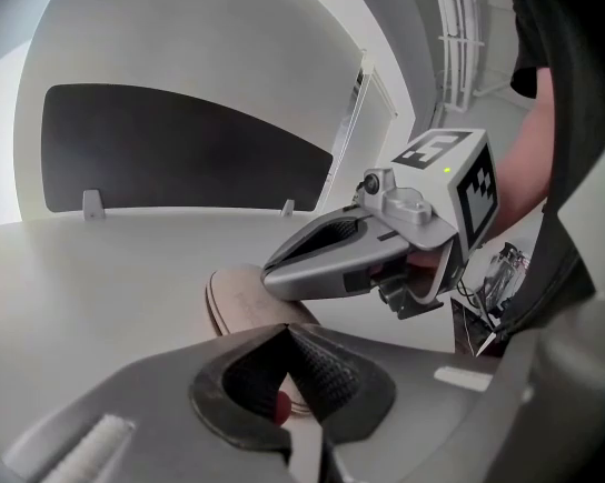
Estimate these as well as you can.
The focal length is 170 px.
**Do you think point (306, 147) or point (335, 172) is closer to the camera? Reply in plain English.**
It's point (306, 147).

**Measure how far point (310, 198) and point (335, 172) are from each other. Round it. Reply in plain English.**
Best guess: 57 centimetres.

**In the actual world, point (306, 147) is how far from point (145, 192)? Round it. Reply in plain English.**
They're about 46 centimetres apart.

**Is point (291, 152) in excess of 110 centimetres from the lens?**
No.

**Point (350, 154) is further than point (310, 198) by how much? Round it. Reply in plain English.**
I'd say 48 centimetres.

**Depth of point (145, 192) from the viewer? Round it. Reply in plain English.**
Roughly 25 centimetres.

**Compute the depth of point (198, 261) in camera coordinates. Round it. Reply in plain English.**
It's roughly 23 centimetres from the lens.

